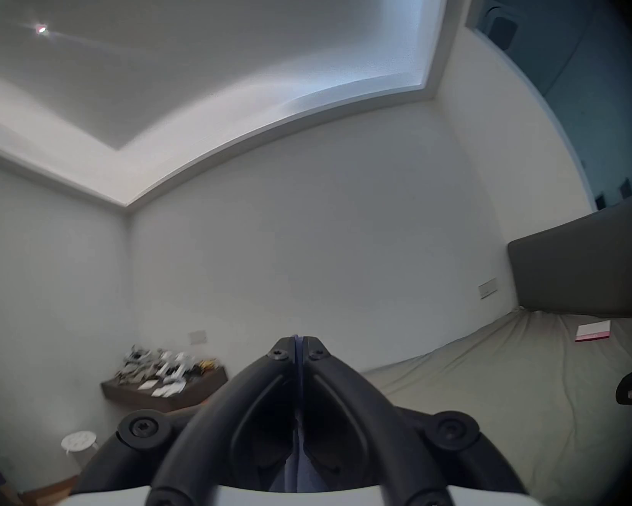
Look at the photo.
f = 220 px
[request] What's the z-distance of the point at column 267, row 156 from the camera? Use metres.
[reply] 1.60
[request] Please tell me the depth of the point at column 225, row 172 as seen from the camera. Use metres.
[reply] 1.64
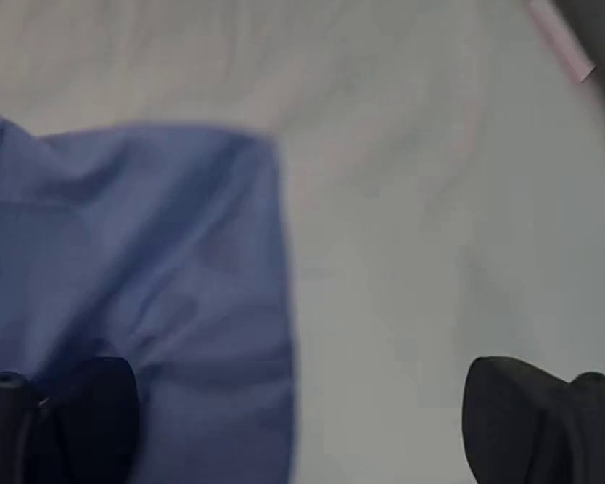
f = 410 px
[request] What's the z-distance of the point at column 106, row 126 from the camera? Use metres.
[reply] 0.16
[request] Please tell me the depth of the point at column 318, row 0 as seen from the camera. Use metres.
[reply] 0.27
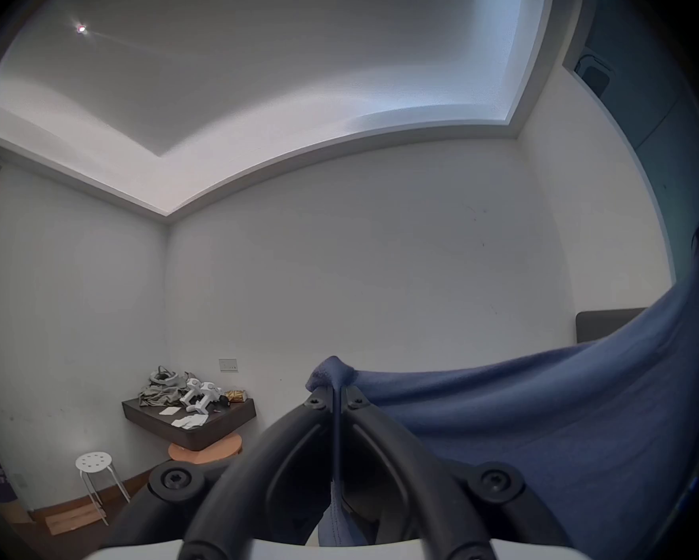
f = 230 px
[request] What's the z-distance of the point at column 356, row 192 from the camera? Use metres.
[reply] 1.42
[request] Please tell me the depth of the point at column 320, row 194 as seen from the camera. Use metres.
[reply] 1.47
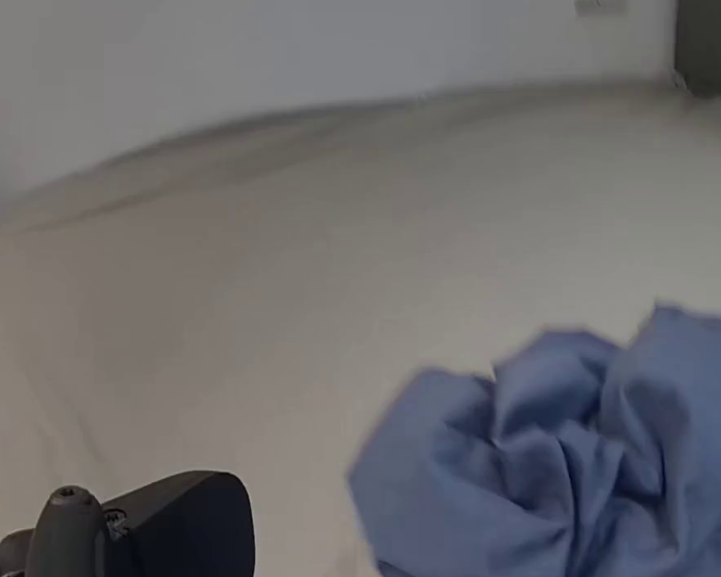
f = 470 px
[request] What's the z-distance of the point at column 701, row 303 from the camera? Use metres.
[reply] 0.37
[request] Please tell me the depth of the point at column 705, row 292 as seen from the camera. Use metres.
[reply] 0.38
